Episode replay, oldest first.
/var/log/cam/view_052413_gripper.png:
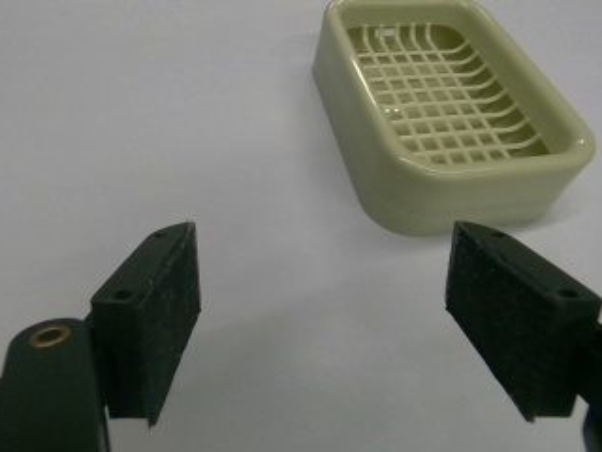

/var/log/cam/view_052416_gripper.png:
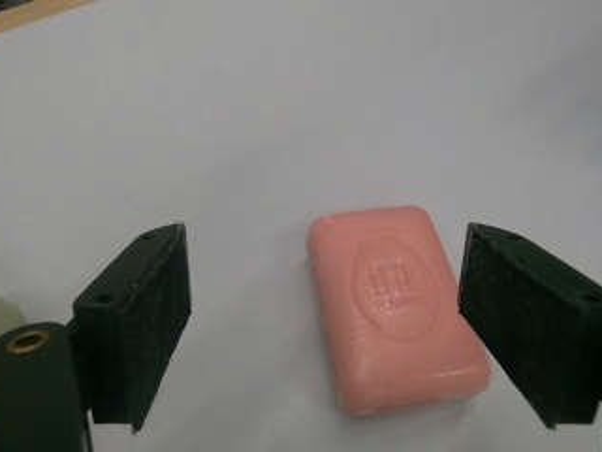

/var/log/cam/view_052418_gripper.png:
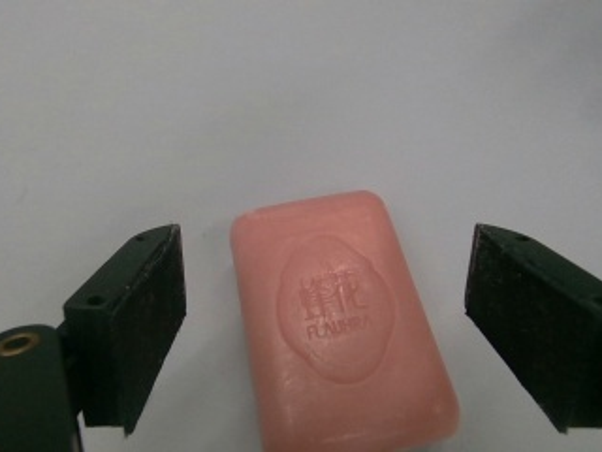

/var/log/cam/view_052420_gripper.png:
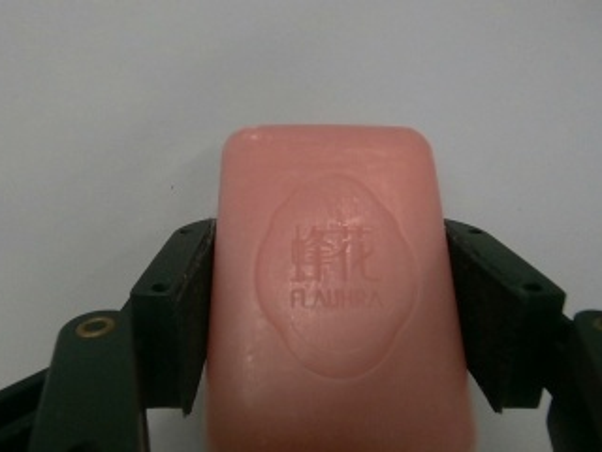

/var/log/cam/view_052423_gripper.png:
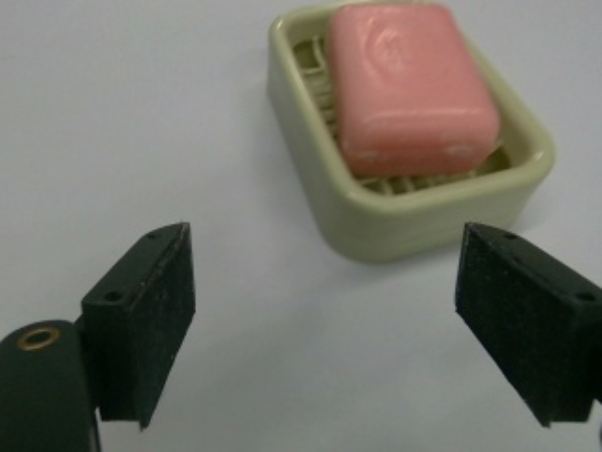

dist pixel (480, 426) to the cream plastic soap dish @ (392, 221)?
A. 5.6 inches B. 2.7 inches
B.
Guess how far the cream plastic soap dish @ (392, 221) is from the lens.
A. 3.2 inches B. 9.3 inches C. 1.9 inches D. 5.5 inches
D.
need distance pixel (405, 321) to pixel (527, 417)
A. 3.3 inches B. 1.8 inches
B.
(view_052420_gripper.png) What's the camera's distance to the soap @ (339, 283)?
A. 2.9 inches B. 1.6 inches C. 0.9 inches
A.
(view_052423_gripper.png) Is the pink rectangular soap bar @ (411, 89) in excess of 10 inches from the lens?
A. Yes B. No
B.
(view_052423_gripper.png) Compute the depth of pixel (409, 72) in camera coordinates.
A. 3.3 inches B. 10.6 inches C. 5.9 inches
C.
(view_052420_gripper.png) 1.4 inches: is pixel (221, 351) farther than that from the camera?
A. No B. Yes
B.
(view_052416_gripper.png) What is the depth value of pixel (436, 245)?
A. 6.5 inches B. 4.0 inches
A.
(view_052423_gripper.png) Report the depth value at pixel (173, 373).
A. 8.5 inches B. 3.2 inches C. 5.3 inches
C.
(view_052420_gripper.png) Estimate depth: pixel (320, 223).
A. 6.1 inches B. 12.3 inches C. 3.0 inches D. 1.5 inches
C.
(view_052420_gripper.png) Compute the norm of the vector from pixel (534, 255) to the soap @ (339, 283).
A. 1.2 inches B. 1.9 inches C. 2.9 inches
C.
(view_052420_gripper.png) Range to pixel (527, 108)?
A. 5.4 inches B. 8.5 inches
A.
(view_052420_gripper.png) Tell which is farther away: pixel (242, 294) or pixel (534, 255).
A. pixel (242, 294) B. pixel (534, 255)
B.
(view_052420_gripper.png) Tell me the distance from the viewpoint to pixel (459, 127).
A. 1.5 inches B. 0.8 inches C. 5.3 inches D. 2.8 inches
C.
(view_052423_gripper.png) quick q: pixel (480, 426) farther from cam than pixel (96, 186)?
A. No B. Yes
A.
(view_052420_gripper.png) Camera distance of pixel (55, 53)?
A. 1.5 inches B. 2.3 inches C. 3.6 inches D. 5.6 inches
D.
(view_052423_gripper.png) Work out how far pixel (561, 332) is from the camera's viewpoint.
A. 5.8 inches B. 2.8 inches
B.
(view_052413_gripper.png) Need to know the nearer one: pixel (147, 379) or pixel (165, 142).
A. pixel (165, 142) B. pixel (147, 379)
B.
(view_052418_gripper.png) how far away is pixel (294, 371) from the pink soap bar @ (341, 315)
0.8 inches
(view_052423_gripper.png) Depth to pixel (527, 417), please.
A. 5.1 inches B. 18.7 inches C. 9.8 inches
A.
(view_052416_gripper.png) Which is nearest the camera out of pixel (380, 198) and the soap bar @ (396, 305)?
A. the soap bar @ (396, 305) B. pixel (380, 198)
A.
